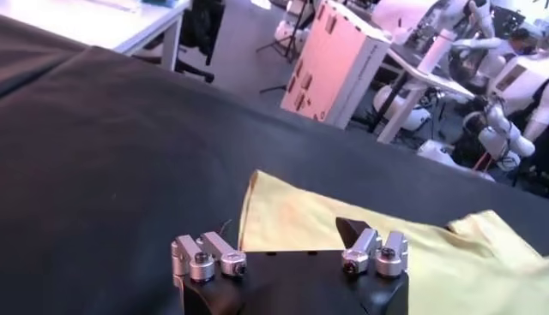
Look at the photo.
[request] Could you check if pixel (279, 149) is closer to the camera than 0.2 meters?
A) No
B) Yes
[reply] A) No
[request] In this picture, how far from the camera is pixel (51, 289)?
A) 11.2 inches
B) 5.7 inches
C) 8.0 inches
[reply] C) 8.0 inches
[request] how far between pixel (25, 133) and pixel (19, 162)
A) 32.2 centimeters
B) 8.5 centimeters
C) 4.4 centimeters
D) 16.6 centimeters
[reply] C) 4.4 centimeters
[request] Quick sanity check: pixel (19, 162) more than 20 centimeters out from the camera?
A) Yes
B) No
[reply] A) Yes
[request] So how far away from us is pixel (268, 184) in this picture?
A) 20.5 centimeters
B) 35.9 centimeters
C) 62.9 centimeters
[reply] B) 35.9 centimeters
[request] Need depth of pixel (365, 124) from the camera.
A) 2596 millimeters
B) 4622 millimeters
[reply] A) 2596 millimeters
